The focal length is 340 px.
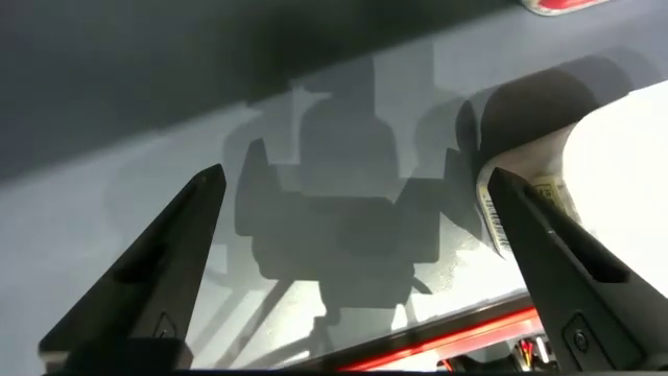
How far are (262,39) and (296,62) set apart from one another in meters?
0.023

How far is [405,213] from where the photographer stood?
16.8 cm

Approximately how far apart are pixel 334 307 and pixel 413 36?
14.3cm

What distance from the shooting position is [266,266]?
6.69 inches

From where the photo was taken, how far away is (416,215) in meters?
0.167

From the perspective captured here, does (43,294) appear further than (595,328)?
Yes

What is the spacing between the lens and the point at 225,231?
0.174 metres

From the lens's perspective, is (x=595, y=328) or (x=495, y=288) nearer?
(x=595, y=328)

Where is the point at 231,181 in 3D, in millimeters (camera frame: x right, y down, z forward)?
(-52, -6, 176)

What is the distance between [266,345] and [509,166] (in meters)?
0.136

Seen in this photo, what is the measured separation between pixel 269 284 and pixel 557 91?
170mm

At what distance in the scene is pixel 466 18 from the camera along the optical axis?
174mm

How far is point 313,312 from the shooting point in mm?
166

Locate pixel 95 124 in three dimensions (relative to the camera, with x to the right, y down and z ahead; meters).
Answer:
(-0.129, -0.038, 0.185)

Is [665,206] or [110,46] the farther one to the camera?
[110,46]

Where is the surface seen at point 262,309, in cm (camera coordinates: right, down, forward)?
(-3.4, 5.7, 16.8)

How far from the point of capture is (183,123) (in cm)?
18.1

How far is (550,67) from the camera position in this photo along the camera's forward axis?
0.166 meters

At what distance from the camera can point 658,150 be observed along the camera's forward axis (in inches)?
3.46

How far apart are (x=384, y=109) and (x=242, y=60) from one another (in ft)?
0.262

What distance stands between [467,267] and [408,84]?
9.5cm
